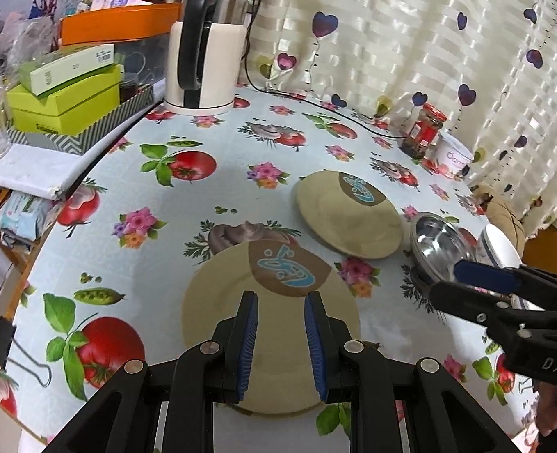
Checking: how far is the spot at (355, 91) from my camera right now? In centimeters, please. 56 cm
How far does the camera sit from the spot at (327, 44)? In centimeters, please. 45 cm
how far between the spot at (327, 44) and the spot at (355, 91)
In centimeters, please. 15 cm
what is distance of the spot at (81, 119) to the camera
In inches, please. 11 in
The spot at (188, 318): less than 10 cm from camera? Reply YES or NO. NO
